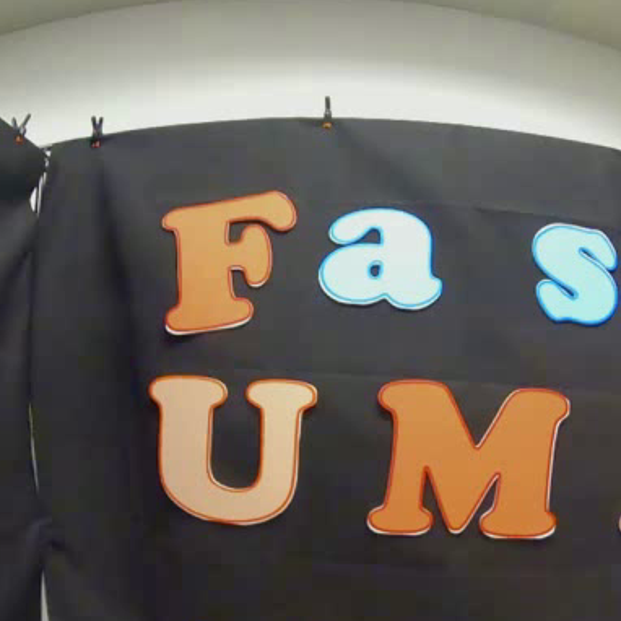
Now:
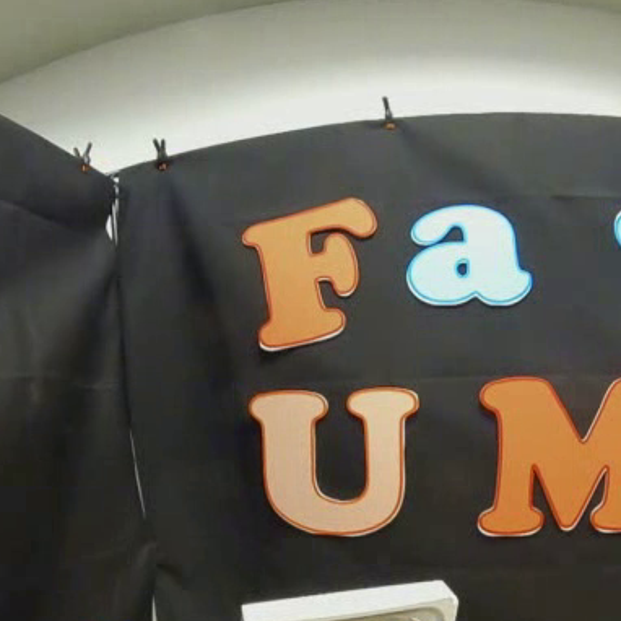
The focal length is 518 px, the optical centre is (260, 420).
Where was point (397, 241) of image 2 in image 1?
[314, 238]
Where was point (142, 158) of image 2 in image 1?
[77, 134]
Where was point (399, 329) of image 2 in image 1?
[305, 323]
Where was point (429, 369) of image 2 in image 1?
[332, 365]
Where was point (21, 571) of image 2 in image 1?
out of view
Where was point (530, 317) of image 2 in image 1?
[437, 323]
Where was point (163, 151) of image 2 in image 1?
[99, 130]
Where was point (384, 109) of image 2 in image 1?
[324, 108]
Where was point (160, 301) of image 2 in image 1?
[72, 277]
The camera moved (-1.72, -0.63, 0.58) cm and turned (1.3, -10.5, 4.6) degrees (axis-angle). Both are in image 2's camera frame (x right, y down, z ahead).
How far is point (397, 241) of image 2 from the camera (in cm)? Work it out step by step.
Match in image 1: (314, 238)
Lens distortion: too large to triangulate
Estimated depth ≈ 94.3 cm
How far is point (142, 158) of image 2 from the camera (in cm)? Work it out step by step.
Match in image 1: (77, 134)
Lens distortion: too large to triangulate
Estimated depth ≈ 119.0 cm
